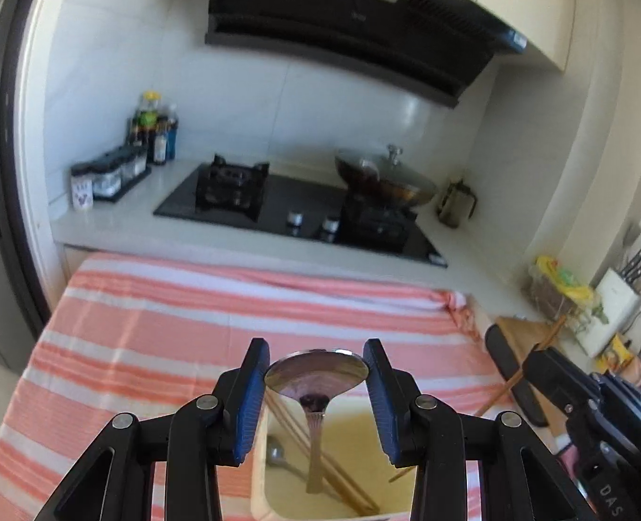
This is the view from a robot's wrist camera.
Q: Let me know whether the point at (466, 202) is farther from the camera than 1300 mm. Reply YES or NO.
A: NO.
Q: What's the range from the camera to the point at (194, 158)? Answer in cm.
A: Roughly 96.9 cm.
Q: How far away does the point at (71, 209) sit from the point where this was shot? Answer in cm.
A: Roughly 50.4 cm.
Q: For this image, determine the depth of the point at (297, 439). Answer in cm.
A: Roughly 23.7 cm.
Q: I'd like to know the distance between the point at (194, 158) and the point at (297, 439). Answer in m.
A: Roughly 1.020 m.
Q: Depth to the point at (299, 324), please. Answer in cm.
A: Roughly 50.3 cm.
